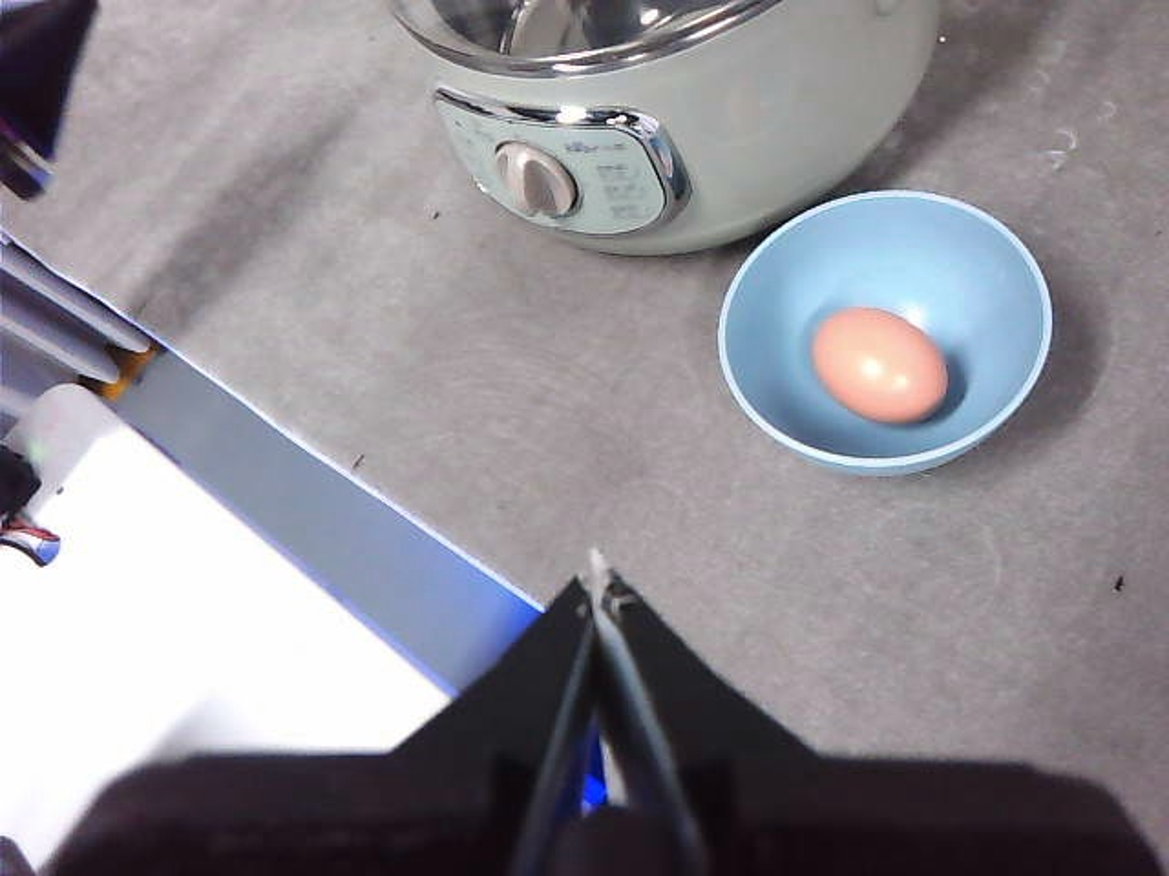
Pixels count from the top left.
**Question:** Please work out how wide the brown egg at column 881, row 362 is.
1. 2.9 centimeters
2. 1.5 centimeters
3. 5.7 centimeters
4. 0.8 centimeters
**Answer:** 3. 5.7 centimeters

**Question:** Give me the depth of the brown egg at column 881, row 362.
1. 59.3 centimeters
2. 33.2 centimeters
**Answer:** 2. 33.2 centimeters

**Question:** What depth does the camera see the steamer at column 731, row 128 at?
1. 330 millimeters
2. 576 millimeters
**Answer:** 1. 330 millimeters

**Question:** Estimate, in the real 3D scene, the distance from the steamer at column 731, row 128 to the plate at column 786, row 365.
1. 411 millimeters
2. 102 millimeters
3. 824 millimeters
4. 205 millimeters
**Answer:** 2. 102 millimeters

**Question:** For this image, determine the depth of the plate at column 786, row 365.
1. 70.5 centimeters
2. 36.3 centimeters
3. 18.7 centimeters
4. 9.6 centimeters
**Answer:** 2. 36.3 centimeters

